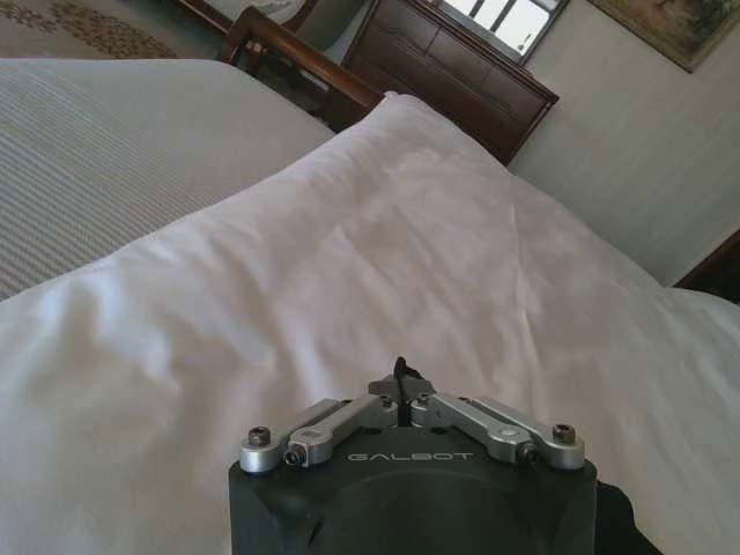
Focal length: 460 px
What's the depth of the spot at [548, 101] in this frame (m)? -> 2.52 meters.
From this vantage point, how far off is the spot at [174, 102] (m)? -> 0.86 meters.
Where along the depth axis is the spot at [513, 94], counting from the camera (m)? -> 2.54 meters.
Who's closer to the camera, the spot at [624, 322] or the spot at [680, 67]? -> The spot at [624, 322].
